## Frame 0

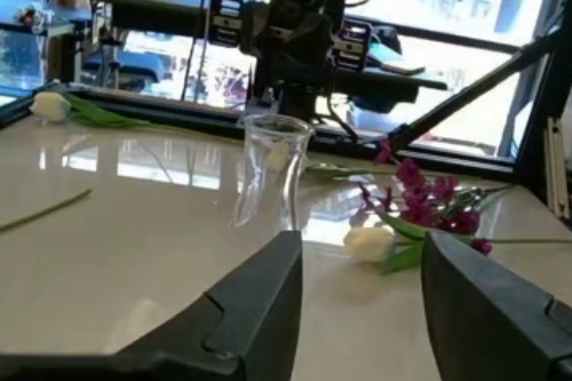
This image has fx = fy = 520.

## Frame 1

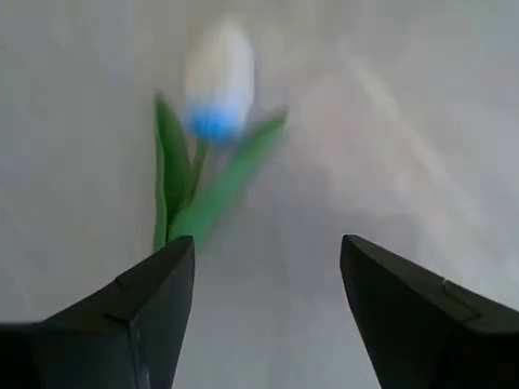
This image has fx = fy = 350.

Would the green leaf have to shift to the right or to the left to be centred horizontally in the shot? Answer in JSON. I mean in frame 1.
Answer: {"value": "right"}
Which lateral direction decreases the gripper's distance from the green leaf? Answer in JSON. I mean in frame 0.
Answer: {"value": "right"}
